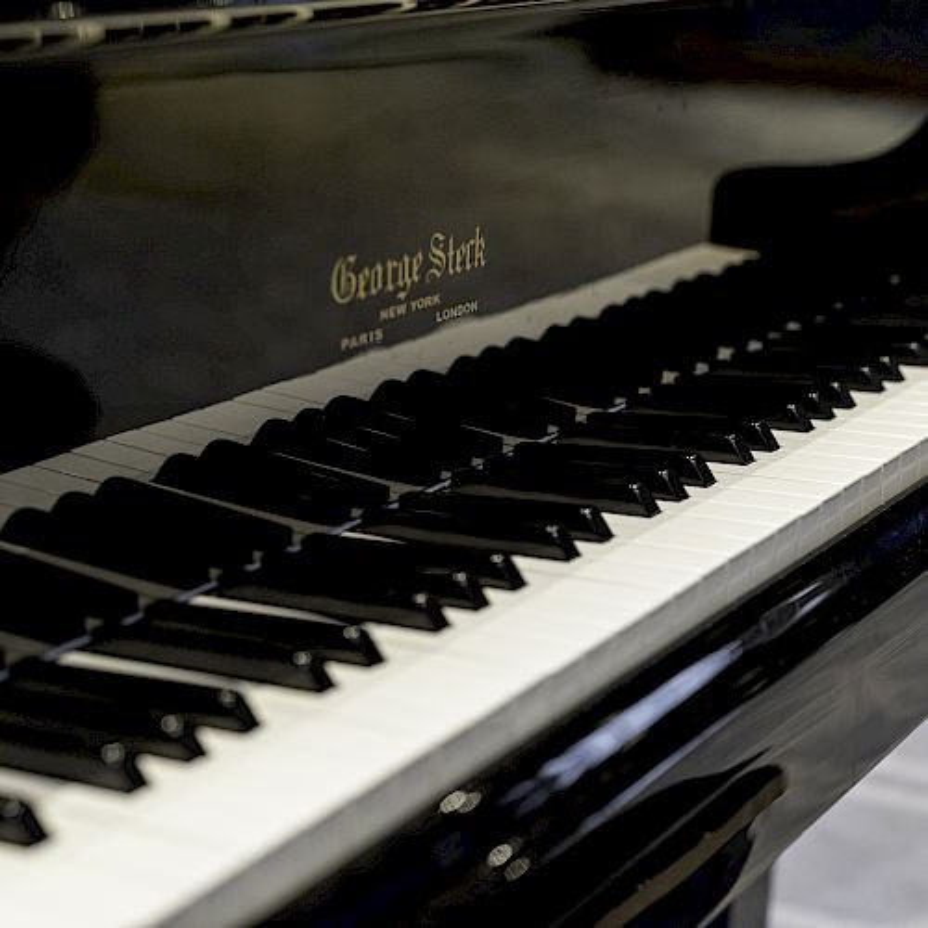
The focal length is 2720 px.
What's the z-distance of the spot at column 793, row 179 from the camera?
148.1 cm
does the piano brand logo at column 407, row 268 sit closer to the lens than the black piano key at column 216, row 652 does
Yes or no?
no
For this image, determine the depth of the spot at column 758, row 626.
105.5 cm
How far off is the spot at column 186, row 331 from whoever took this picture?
104.0 cm
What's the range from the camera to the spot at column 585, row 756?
94.1 cm
